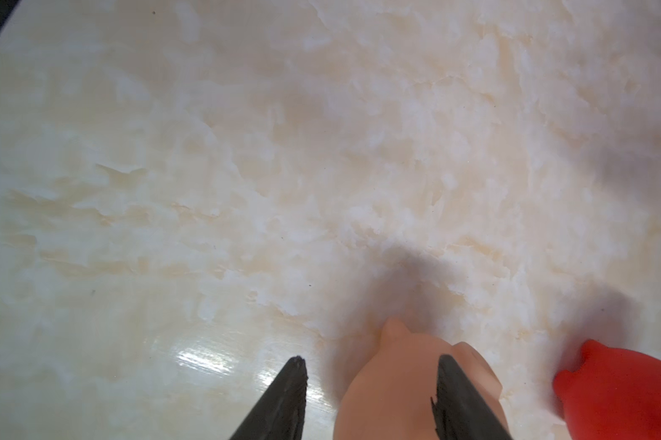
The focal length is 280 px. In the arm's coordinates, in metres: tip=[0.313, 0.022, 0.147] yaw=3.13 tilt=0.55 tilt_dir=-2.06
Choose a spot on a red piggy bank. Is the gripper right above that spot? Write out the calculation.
Red piggy bank: pixel (646, 427)
Going straight down, the gripper lands at: (321, 285)
Gap right in the picture ≈ 0.251 m
Gap up in the picture ≈ -0.107 m
Picture right, in the arm's axes = (cos(yaw), sin(yaw)) = (cos(3.13), sin(3.13)) = (-1.000, 0.012)
Picture up, in the arm's axes = (-sin(yaw), cos(yaw)) = (-0.012, -1.000)
Move = gap right · picture right + gap up · picture up = 0.251 · (-1.000, 0.012) + (-0.107) · (-0.012, -1.000) = (-0.250, 0.110) m
Target = tip + move = (0.313, 0.022) + (-0.250, 0.110) = (0.063, 0.132) m
Distance to move = √((-0.250)² + 0.110²) = 0.273 m
Lined up (within 0.02 m)? 0.273 ≥ 0.02, so no
